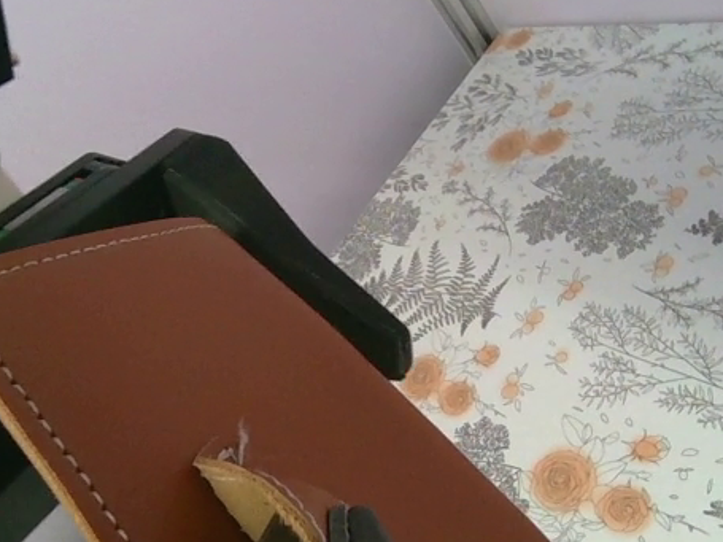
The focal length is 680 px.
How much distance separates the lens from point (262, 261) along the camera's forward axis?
0.161m

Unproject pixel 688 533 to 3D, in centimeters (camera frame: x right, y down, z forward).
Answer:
(17.5, 14.1, 36.9)

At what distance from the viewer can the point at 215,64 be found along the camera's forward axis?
2.072ft

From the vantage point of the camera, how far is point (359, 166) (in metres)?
0.753

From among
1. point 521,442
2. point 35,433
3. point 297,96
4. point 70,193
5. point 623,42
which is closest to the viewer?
point 35,433

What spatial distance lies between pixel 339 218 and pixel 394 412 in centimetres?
63.0

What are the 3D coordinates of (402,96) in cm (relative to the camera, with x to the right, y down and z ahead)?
(4.4, -19.1, 76.2)

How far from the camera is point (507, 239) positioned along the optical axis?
1.885ft

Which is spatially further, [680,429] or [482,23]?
[482,23]

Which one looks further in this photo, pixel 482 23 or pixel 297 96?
pixel 482 23

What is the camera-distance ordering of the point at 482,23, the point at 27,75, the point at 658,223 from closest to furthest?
the point at 658,223, the point at 27,75, the point at 482,23

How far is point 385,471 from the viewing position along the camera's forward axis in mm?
119

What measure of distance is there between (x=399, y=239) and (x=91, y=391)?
1.874 feet

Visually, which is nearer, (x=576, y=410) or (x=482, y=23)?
(x=576, y=410)

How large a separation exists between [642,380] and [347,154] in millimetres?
409

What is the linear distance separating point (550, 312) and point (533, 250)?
6.5cm

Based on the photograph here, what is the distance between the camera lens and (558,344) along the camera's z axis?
1.592 ft

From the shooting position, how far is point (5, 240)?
148 mm

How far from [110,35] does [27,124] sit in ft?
0.336

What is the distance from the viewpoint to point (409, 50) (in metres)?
0.752

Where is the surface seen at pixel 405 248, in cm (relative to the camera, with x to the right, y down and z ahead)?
(4.1, -2.0, 64.4)

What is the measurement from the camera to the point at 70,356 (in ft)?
0.312

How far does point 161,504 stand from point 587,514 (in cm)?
37.2
